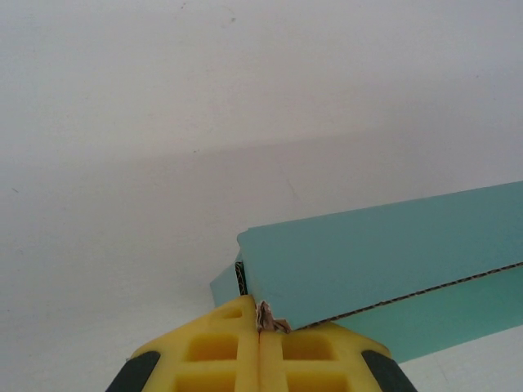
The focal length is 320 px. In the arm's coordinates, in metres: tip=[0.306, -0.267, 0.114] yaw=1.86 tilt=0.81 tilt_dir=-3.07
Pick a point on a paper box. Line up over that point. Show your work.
Paper box: at (384, 261)
Going straight down, the gripper lands at: (227, 308)
Offset right in the picture ≈ 0.030 m
Offset up in the picture ≈ 0.014 m
Picture right, in the arm's axes = (cos(yaw), sin(yaw)) = (cos(1.86), sin(1.86)) = (-0.285, 0.958)
Picture up, in the arm's axes = (-sin(yaw), cos(yaw)) = (-0.958, -0.285)
Move = offset right × picture right + offset up × picture up = 0.030 × (-0.285, 0.958) + 0.014 × (-0.958, -0.285) = (-0.022, 0.025) m
Target = tip + move = (0.306, -0.267) + (-0.022, 0.025) = (0.284, -0.242) m
Distance to move = √((-0.022)² + 0.025²) = 0.033 m
Lined up before moving (within 0.02 m)? 0.033 ≥ 0.02, so no
